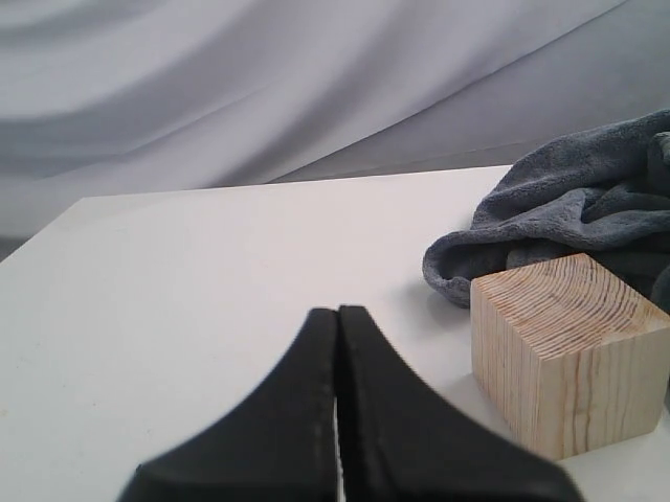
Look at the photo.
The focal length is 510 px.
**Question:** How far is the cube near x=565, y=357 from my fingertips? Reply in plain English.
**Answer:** Measured at the fingertips, my distance to the cube near x=565, y=357 is 171 mm.

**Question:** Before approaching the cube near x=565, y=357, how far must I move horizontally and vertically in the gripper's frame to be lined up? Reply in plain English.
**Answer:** The alignment correction needed for the cube near x=565, y=357 in gripper coordinates is 109 mm right and 73 mm down.

